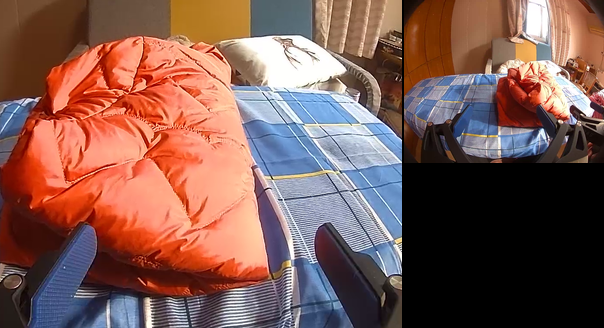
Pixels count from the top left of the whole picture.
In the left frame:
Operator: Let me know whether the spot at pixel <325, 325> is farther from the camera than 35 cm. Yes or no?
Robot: No
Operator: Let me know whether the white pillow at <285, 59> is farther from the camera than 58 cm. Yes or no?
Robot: Yes
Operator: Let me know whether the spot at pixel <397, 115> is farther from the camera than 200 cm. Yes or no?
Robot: No
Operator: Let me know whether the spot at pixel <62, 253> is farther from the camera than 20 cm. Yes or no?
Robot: No
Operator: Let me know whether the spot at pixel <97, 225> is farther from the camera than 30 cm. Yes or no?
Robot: No
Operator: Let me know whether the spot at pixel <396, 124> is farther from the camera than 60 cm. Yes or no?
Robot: Yes
